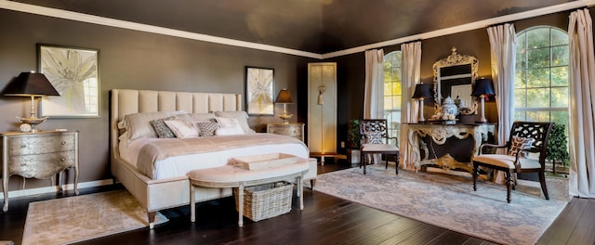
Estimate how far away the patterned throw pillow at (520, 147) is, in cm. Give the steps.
Endpoints: (507, 154), (534, 139)
Actual span ≈ 39.7 cm
Apparent span = sqrt((534 - 507)^2 + (154 - 139)^2) = 31 px
Focal length ≈ 300 px
Depth = focal length * actual span / apparent span = 300 * 39.7 / 31 = 384.2 cm
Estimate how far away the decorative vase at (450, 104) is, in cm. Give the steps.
Endpoints: (449, 96), (450, 114)
Actual span ≈ 29.1 cm
Apparent span = sqrt((450 - 449)^2 + (114 - 96)^2) = 18 px
Depth = focal length * actual span / apparent span = 300 * 29.1 / 18 = 485.0 cm
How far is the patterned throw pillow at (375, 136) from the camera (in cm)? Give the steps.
Endpoints: (363, 139), (385, 139)
Actual span ≈ 40.8 cm
Apparent span = 385 - 363 = 22 px
Depth = focal length * actual span / apparent span = 300 * 40.8 / 22 = 556.4 cm
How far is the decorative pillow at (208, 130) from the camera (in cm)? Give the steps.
Endpoints: (196, 127), (218, 127)
Actual span ≈ 30.4 cm
Apparent span = 218 - 196 = 22 px
Depth = focal length * actual span / apparent span = 300 * 30.4 / 22 = 414.5 cm
